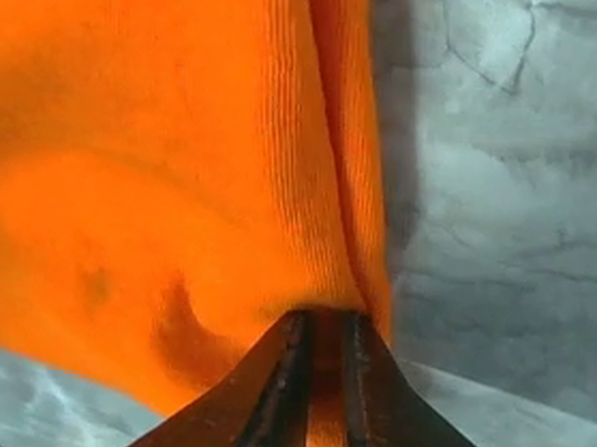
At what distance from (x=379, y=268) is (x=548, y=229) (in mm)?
28

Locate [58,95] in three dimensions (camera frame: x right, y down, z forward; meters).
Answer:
(-0.039, -0.021, 0.141)

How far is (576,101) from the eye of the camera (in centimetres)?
10.2

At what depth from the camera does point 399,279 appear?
0.455ft

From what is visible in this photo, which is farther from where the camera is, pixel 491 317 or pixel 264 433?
pixel 491 317

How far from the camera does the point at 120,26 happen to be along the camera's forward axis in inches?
4.95

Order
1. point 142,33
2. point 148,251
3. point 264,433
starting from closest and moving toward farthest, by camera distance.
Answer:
point 264,433 < point 142,33 < point 148,251

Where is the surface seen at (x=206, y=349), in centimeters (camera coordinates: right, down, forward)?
(-1.8, 2.4, 16.4)

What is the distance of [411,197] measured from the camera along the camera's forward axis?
0.414ft

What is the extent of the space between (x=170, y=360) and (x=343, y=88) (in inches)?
3.04

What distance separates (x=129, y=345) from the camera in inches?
6.76

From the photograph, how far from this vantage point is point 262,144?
0.12 meters

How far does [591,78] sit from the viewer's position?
0.324 ft

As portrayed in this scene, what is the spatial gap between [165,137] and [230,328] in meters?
0.04

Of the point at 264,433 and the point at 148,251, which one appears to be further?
the point at 148,251

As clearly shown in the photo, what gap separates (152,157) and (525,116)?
6.1 centimetres

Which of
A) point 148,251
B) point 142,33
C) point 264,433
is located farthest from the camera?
point 148,251

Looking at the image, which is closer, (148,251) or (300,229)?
(300,229)

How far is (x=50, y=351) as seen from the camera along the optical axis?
19.4 centimetres

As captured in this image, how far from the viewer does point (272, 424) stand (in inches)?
4.20

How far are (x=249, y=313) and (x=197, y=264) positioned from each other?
13mm

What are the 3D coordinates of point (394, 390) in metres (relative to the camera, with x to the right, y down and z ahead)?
(0.012, 0.021, 0.105)

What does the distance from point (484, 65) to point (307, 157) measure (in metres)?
0.03
